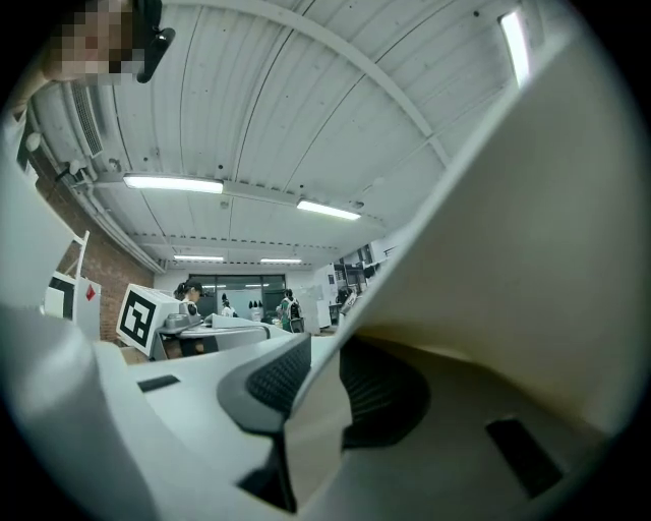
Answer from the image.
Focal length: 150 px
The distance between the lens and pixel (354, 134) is 4.9 feet.
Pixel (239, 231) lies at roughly 10.2 feet from the camera.
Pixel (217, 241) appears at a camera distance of 10.7 feet.
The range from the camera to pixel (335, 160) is 6.1 feet.
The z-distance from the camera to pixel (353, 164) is 6.4 feet.
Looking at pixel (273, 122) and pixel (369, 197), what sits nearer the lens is pixel (273, 122).
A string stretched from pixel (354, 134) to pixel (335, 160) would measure 1.4 feet.
